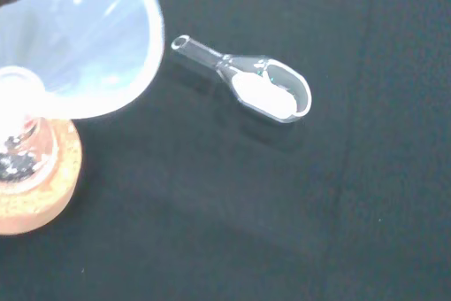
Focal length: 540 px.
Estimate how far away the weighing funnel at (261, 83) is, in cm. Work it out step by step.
Physical size ≈ 10.9 cm
Endpoints: (174, 40), (309, 107)
Size in pixels = √((309 − 174)² + (107 − 40)²) = 151 px
Depth = focal length × physical size / size in pixels = 540 × 10.9 / 151 = 39.0 cm
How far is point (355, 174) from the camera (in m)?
0.400
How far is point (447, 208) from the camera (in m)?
0.418
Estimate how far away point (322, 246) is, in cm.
37.2
